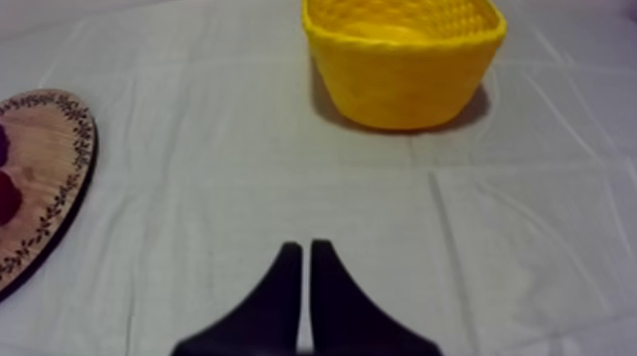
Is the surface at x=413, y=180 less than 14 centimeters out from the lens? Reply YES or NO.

NO

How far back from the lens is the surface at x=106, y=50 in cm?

49.1

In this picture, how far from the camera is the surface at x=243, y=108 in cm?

39.9

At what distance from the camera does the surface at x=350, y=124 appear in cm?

38.0

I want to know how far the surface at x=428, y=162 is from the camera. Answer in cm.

34.8

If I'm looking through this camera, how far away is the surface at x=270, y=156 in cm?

35.6

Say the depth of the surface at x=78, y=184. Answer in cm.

32.5

